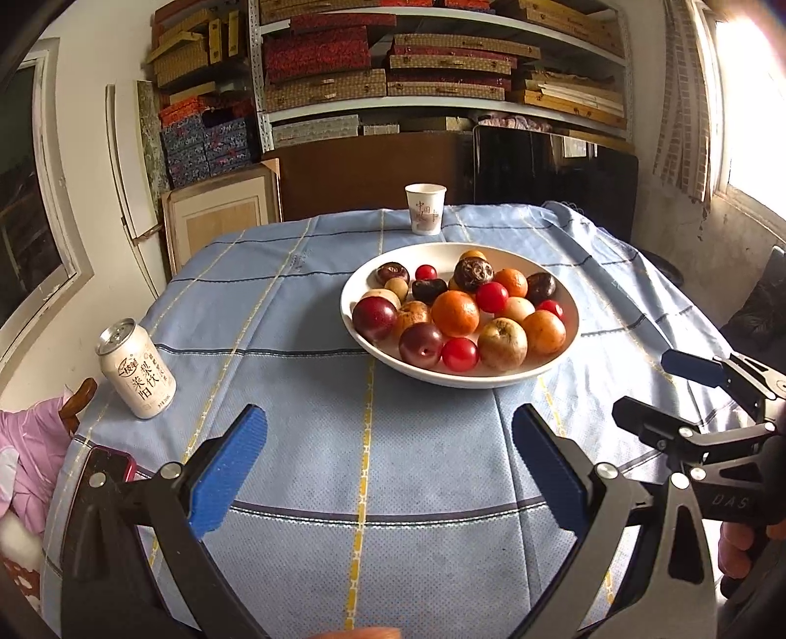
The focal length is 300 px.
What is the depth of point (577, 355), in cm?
27.1
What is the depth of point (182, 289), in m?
0.411
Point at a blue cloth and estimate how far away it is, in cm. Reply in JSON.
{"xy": [462, 542], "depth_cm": 15.0}
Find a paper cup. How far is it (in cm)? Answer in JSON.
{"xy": [424, 198], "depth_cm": 47.8}
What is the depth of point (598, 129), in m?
1.024
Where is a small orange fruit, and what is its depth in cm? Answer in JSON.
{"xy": [454, 311], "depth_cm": 26.8}
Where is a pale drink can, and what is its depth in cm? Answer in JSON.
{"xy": [129, 358], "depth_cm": 19.4}
